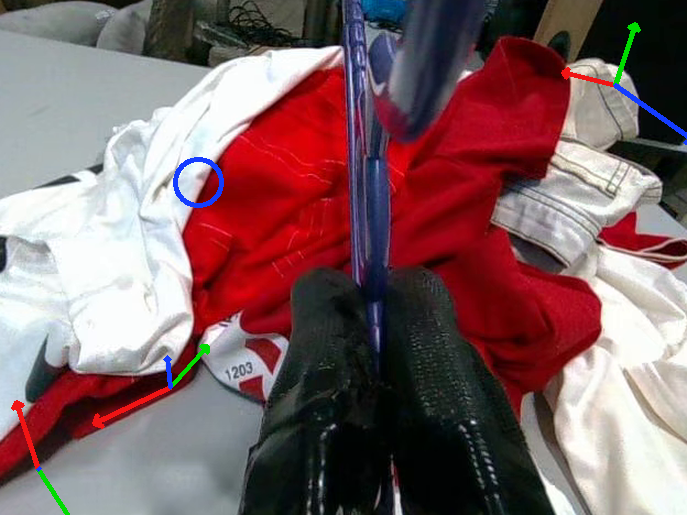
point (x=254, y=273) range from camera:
23 centimeters
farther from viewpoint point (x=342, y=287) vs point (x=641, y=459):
point (x=641, y=459)
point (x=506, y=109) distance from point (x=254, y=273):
22 centimeters
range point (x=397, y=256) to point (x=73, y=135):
40 centimeters
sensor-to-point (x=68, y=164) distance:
41 centimeters
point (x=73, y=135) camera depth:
46 centimeters
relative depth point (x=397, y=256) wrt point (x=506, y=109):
-8 centimeters
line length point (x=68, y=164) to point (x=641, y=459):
49 centimeters
